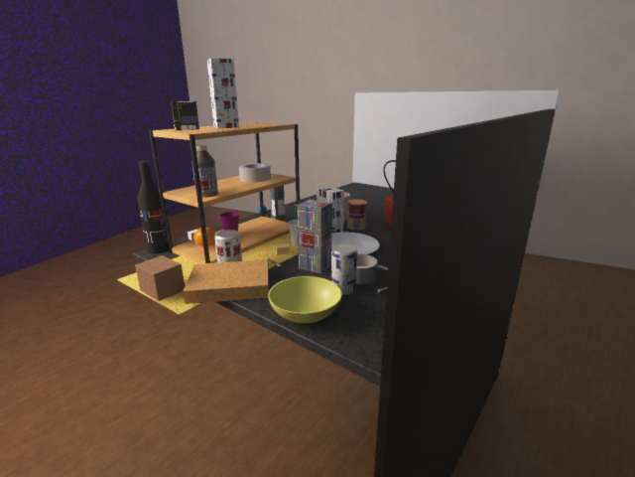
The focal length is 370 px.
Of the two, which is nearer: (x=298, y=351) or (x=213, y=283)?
(x=213, y=283)

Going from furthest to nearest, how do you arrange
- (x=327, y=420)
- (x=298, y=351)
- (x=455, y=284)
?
(x=298, y=351)
(x=327, y=420)
(x=455, y=284)

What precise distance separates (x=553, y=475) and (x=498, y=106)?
5.109 ft

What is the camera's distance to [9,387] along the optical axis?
1.958 metres

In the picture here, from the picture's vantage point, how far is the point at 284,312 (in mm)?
802

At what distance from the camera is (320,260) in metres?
1.067

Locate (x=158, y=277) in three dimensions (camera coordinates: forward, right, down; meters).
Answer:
(0.926, -0.402, 0.099)

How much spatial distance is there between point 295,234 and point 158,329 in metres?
1.650

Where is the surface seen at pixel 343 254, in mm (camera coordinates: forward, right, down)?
(918, 66, 41)

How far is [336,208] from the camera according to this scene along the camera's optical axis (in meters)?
1.356

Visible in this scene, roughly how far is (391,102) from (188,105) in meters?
1.199

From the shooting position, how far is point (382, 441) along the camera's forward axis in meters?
0.725

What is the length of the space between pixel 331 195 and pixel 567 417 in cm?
157.4

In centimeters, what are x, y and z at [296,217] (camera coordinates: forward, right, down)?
(133.2, -7.7, -7.7)

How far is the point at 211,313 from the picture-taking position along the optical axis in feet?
8.555

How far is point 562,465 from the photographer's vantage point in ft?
4.989

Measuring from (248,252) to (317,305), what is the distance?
41.2 centimetres

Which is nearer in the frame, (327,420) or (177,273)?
(177,273)

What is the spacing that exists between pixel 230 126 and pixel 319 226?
1.491 ft

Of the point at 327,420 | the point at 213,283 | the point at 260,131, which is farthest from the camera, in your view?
the point at 327,420

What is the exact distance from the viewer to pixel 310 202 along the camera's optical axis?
3.511 feet

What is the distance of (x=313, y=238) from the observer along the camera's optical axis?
1054mm

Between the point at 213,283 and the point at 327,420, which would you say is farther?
the point at 327,420
